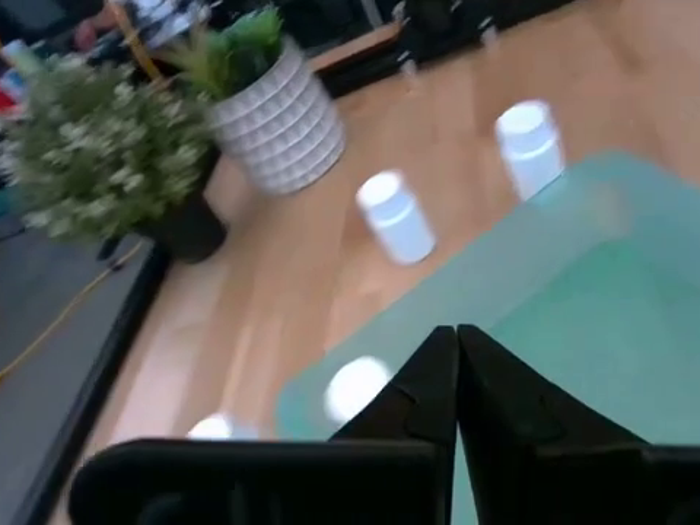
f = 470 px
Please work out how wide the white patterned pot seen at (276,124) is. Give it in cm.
11.9
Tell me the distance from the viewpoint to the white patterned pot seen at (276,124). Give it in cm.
47.5
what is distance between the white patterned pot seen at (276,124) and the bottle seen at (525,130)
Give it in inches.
10.5
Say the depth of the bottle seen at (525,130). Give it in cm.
32.3
